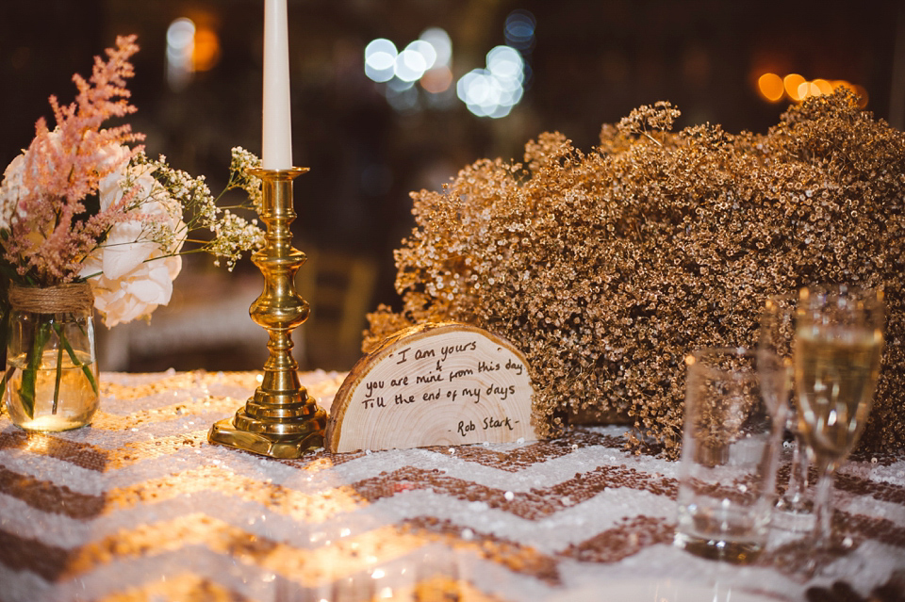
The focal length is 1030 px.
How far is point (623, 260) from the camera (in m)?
0.804
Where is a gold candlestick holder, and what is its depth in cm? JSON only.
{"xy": [278, 315], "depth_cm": 79.6}
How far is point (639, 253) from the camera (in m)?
0.803
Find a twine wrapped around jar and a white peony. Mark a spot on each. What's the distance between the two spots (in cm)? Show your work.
Twine wrapped around jar: at (52, 298), depth ~ 79.6 cm
White peony: at (133, 249), depth ~ 80.4 cm
Difference across the image ~ 7.2 cm
Depth difference = 80.4 - 79.6 = 0.8 cm
Distance = sqrt(difference across the image**2 + depth difference**2) = sqrt(7.2**2 + 0.8**2) = 7.2 cm
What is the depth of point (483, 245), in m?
0.844
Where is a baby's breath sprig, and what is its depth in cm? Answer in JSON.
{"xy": [210, 209], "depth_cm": 81.2}
